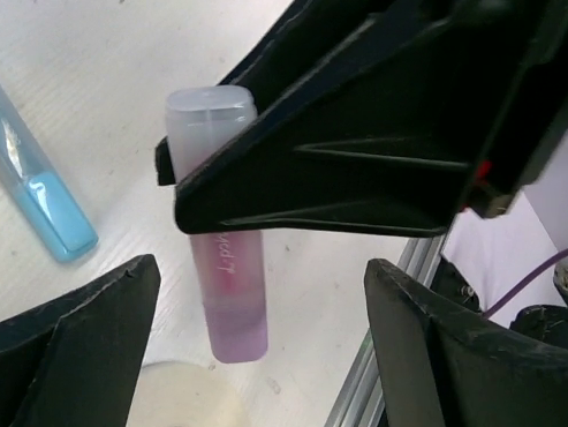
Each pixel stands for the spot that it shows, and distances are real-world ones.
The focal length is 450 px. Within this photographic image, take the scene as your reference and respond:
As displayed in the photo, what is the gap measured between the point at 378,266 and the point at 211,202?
5.2 centimetres

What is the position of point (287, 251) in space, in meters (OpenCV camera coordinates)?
(0.002, 0.027, 0.331)

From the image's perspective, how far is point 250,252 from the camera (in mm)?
132

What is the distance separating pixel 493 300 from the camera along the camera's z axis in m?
0.504

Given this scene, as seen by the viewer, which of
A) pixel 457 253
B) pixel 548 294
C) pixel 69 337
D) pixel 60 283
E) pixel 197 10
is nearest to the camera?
pixel 69 337

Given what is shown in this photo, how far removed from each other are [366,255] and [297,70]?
28.0 cm

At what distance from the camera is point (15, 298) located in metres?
0.218

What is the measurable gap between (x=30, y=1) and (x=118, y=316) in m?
0.215

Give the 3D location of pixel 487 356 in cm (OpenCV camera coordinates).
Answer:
(3.1, 2.2, 6.9)

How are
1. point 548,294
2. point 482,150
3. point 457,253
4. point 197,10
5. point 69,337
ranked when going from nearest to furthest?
point 69,337
point 482,150
point 197,10
point 457,253
point 548,294

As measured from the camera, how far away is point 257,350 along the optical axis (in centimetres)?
15.5

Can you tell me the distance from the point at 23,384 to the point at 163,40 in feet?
0.861

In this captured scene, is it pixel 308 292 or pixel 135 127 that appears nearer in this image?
pixel 135 127

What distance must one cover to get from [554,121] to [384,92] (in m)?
0.046

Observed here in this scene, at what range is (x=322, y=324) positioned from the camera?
342mm

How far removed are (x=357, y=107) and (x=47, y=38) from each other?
0.706 ft

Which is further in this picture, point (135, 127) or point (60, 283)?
point (135, 127)

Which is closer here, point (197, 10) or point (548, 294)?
point (197, 10)

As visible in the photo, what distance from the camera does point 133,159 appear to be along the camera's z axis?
0.877 feet

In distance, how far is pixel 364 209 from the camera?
127 mm

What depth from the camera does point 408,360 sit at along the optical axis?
0.099 metres

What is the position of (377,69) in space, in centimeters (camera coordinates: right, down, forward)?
(2.0, -3.1, 9.9)

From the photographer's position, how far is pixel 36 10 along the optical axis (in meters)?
0.244
